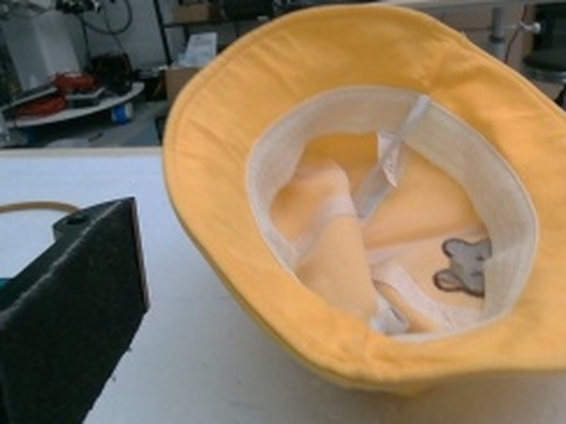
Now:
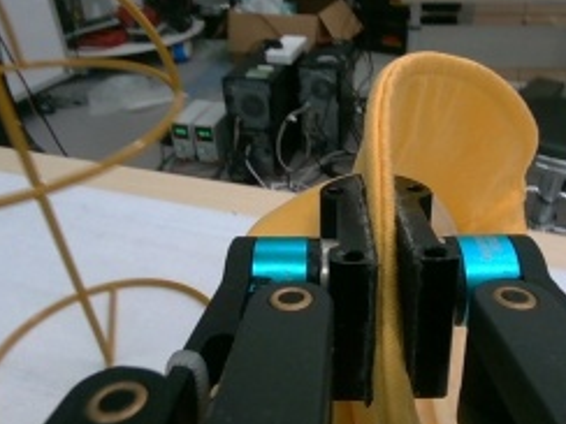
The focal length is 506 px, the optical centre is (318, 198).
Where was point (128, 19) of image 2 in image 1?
[66, 86]
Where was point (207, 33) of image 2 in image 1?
[147, 94]
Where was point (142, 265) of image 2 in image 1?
[17, 198]
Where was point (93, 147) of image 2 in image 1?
hidden
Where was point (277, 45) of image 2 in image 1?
hidden
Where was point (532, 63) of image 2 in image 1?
hidden
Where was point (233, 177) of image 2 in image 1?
hidden
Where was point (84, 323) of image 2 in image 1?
out of view
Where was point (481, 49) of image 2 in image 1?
hidden
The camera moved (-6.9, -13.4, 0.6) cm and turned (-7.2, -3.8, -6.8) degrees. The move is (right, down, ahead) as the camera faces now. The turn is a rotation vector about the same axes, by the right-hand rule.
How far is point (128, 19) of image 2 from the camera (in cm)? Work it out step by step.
Match in image 1: (66, 86)
Lens distortion: small
With the camera's turn undone = (66, 86) rotated by (7.2, 3.8, 6.8) degrees = (116, -6)
Shift in y = -6 - 19 = -25 px
Pixels from centre = -6 - 198 = -204 px
Depth = (focal length · move down - pixels from centre · move ahead) / shift = (506 · (-13.4) - (-204) · 0.6) / (-25) = (-6780.4 - (-122.4)) / (-25) = -6658 / (-25) = 266.3 cm
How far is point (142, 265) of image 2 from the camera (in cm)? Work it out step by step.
Match in image 1: (17, 198)
Lens distortion: small
With the camera's turn undone = (17, 198) rotated by (7.2, 3.8, 6.8) degrees = (63, 102)
Shift in y = 102 - 265 = -163 px
Pixels from centre = 102 - 198 = -96 px
Depth = (focal length · move down - pixels from centre · move ahead) / shift = (506 · (-13.4) - (-96) · 0.6) / (-163) = (-6780.4 - (-57.6)) / (-163) = -6722.8 / (-163) = 41.2 cm
